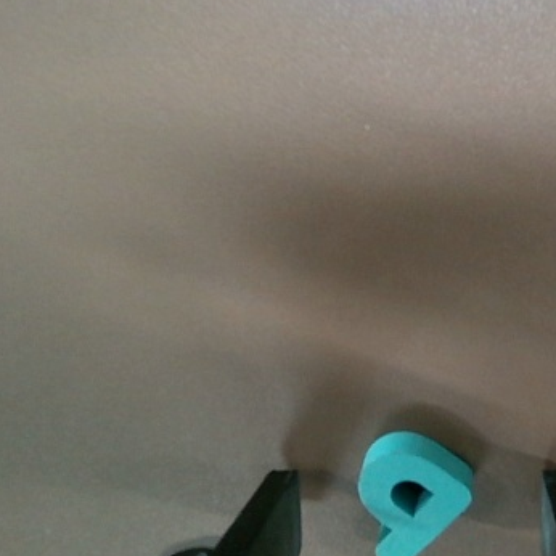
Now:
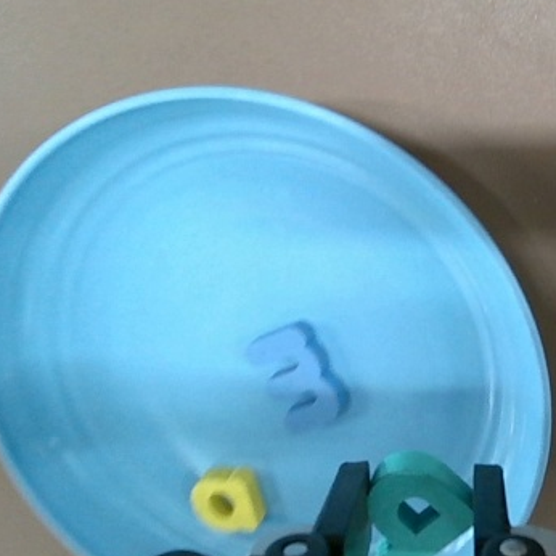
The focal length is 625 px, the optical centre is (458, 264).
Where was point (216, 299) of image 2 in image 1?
out of view
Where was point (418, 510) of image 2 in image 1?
moved
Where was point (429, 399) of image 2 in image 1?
out of view
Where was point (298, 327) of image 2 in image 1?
out of view
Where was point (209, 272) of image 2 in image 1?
out of view
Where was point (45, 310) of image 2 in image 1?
out of view
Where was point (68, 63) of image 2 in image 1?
out of view
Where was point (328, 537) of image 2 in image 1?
on the gripper
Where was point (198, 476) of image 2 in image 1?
out of view
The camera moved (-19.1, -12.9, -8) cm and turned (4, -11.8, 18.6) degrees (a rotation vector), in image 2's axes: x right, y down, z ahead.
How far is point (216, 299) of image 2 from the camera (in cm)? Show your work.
Same point in image 1: out of view, so can't triangulate
Depth by eye ≈ 21.2 cm
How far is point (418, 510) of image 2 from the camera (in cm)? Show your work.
Same point in image 1: it moved, so can't triangulate
Depth by eye ≈ 15.0 cm
